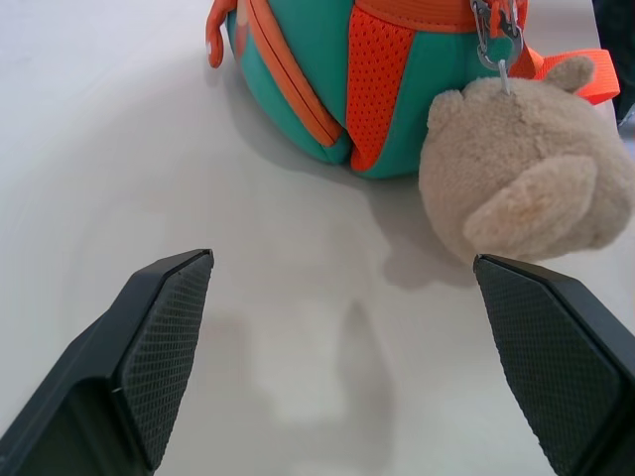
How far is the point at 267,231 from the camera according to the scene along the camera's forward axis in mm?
204

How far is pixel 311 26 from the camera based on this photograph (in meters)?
0.161

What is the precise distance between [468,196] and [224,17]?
181 millimetres

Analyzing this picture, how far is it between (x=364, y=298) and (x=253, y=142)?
11.9 cm

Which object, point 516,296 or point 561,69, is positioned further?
point 561,69

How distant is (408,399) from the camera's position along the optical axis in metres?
0.159

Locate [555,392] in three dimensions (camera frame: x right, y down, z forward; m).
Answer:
(0.044, 0.028, 0.071)

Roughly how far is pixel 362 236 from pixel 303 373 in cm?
7.5

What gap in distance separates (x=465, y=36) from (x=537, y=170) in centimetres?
5.7

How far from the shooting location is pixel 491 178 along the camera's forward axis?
0.137 meters

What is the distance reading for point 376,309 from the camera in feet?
0.593

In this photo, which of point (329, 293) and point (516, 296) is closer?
point (516, 296)

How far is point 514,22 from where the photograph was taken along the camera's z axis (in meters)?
0.133

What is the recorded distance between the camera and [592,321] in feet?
0.212

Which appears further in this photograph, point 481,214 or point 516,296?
point 481,214

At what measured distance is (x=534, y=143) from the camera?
0.133 meters

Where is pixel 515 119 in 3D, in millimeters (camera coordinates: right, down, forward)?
(70, -43, 138)
